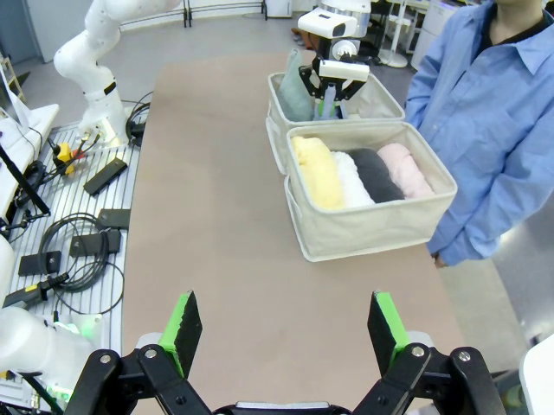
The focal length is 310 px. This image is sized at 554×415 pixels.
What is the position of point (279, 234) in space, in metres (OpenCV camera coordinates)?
(0.001, 0.039, 0.608)

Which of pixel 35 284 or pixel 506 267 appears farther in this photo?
pixel 506 267

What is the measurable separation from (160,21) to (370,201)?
4.506 meters

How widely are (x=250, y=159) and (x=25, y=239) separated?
730 mm

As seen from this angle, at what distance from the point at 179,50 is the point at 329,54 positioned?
3.257 meters

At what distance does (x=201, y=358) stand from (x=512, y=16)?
890 mm

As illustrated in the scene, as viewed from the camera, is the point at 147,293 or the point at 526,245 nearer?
the point at 147,293

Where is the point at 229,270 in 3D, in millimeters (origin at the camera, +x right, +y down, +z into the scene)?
(-88, 100, 558)

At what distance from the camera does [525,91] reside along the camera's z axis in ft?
1.466

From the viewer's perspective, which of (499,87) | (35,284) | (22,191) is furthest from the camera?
(22,191)

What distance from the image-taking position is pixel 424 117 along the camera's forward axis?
0.757 metres

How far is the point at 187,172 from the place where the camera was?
2.291 feet

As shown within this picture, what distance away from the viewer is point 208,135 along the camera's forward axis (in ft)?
2.552

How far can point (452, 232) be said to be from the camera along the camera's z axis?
0.729 meters

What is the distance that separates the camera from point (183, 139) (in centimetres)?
76.9

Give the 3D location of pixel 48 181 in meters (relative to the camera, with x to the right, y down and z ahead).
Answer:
(-0.755, -0.108, 0.832)

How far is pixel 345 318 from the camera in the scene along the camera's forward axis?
510mm

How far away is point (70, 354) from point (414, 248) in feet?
2.366

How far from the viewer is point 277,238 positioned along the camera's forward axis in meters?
0.603

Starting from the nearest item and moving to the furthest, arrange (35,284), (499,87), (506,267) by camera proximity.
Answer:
1. (499,87)
2. (35,284)
3. (506,267)

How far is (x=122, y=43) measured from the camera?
10.795 ft

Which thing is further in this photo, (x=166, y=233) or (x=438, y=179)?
(x=166, y=233)
